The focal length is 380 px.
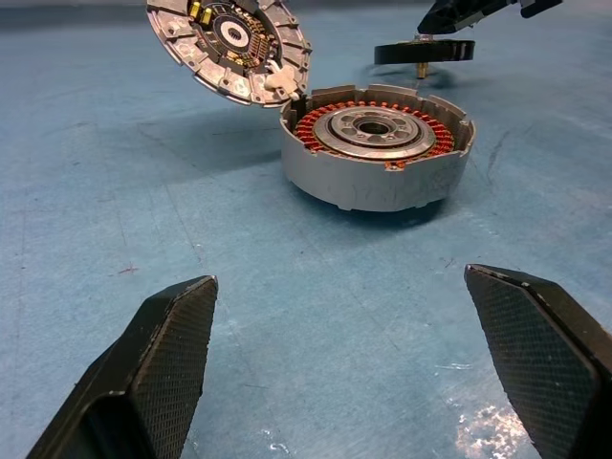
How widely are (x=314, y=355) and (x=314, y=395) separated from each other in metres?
0.014

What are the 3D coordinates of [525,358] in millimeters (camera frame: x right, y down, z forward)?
(45, 26, 76)

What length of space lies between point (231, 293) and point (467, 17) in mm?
282

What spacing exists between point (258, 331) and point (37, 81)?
0.287 metres

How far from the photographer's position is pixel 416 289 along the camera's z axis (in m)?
0.149

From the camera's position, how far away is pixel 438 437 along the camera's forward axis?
0.107 meters

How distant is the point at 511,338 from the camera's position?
8.2 cm

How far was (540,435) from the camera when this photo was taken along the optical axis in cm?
7.3

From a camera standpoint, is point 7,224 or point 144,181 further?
point 144,181

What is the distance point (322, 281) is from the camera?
0.490 ft

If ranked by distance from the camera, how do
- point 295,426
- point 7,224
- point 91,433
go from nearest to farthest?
point 91,433 < point 295,426 < point 7,224

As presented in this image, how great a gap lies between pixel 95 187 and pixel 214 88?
80 millimetres

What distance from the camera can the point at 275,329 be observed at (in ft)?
0.432

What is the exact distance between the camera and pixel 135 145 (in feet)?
0.729

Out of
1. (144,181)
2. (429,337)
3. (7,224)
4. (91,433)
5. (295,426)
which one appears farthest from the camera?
(144,181)

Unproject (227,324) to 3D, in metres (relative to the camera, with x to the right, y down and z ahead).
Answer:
(-0.028, 0.033, 0.132)

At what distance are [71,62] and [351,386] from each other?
0.355m

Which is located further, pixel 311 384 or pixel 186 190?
pixel 186 190

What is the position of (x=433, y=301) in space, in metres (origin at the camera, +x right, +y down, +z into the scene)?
(0.049, 0.027, 0.145)

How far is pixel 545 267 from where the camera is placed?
0.536 feet

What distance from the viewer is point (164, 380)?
0.230 feet

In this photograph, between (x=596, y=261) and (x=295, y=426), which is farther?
(x=596, y=261)

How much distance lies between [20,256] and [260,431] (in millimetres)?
122
